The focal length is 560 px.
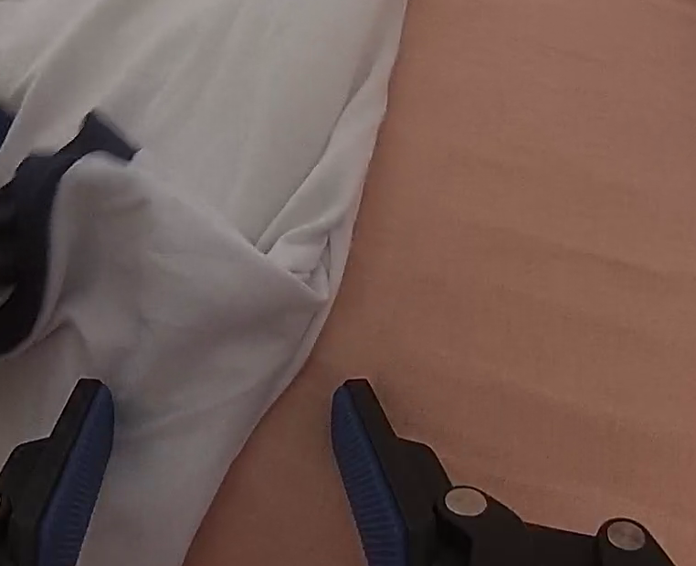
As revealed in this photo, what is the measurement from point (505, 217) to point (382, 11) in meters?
0.067

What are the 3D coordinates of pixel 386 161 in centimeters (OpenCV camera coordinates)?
(1.0, -2.9, 13.5)

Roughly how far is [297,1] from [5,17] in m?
0.114

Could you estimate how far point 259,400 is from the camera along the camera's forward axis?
0.119m

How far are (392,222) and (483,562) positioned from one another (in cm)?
8.1

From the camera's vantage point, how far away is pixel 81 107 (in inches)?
5.60

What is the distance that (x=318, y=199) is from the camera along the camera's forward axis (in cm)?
12.9

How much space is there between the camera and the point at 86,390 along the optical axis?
100 millimetres

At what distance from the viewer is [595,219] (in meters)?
0.126

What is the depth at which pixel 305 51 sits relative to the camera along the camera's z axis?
0.136 meters

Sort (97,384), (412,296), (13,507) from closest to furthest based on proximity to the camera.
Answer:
(13,507)
(97,384)
(412,296)

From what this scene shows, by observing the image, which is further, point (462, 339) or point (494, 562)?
point (462, 339)

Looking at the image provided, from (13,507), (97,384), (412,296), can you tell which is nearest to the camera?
(13,507)

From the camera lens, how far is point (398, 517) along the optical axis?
3.12 inches

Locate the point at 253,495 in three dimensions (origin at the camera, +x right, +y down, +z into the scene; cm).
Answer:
(-1.9, 4.7, 11.6)

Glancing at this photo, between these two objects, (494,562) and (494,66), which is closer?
(494,562)

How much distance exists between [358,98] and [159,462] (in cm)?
9.9

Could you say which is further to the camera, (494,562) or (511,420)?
(511,420)

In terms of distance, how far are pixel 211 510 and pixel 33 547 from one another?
57 mm

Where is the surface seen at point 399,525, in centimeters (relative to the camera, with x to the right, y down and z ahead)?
(0.9, 3.5, 7.8)

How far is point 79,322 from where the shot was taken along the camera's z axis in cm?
11.7

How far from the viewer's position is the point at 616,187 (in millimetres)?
127
